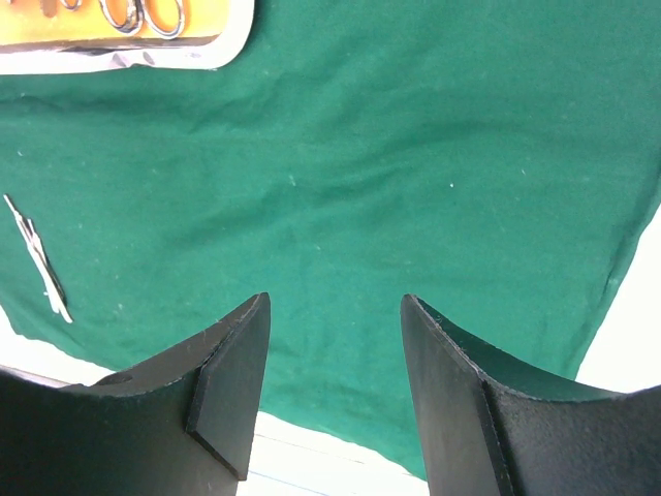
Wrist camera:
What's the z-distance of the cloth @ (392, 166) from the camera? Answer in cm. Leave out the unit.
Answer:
22.1
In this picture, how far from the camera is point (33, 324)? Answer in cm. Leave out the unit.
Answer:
47.9
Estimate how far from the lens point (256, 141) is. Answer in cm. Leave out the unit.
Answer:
24.0
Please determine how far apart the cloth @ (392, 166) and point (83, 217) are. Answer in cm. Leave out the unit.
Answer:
27.6
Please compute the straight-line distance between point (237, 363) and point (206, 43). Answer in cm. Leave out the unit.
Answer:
18.0
